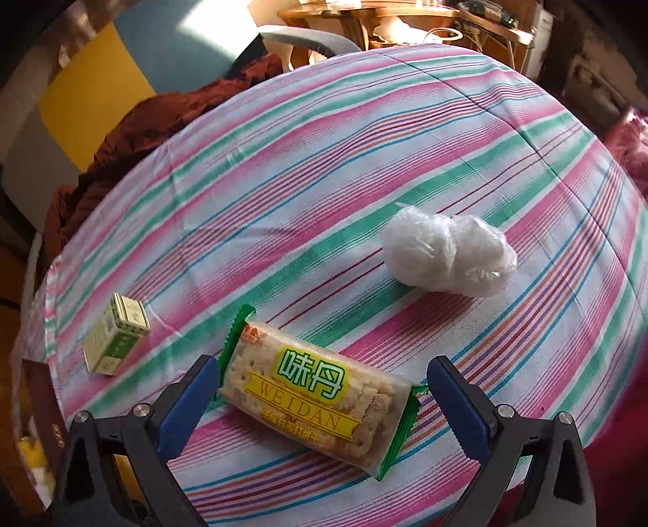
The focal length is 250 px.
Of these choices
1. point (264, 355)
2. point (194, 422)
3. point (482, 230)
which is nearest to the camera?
point (194, 422)

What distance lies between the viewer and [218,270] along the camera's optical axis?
16.8 centimetres

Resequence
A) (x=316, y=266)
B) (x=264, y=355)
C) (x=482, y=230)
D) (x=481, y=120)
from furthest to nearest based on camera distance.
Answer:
(x=481, y=120), (x=316, y=266), (x=264, y=355), (x=482, y=230)

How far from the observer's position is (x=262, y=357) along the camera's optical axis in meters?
0.121

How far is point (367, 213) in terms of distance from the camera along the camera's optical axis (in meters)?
0.160

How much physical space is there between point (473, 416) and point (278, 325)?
0.114 metres

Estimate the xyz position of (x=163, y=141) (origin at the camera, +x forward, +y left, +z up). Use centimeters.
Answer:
(28.7, 25.3, 22.6)

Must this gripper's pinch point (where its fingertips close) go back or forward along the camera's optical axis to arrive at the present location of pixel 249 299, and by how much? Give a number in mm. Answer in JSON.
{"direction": "forward", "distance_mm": 27}

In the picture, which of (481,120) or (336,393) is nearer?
(336,393)

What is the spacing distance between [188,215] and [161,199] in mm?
59

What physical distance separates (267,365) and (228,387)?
0.029 m

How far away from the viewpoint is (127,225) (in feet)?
0.696

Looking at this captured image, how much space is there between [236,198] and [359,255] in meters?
0.113

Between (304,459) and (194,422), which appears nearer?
(194,422)

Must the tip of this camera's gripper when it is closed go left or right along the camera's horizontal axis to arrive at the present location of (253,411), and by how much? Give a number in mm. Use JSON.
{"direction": "left", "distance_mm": 37}

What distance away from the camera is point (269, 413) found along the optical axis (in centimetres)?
11.1

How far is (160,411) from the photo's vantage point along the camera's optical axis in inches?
2.45

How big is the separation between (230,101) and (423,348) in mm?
356

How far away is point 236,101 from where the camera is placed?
247mm

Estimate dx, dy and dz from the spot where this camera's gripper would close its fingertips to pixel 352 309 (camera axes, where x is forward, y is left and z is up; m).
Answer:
(0.012, -0.016, 0.022)

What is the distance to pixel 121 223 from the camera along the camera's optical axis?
0.712ft

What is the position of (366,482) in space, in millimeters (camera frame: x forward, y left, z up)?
(104, -24, -109)

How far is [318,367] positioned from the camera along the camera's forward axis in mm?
112

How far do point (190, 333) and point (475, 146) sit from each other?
0.274 meters

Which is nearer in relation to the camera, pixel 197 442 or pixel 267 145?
pixel 197 442

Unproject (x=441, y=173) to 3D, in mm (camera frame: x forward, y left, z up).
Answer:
(159, -89, 83)

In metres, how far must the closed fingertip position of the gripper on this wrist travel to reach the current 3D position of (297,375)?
0.022
